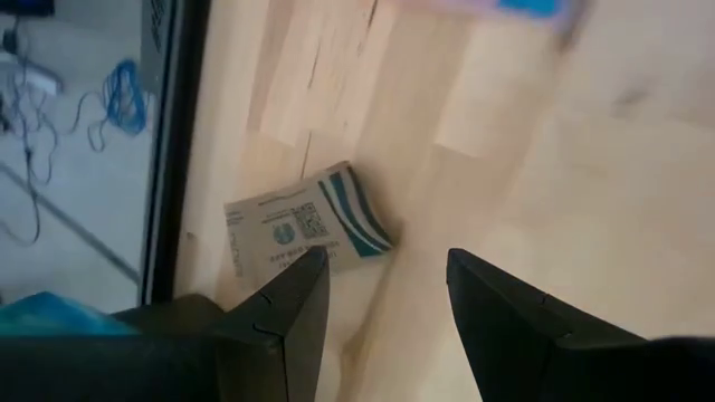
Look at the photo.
Prompt: Say how far the tool tip is from the brown block at column 310, row 219. Give it in centimetres.
Response: 11.1

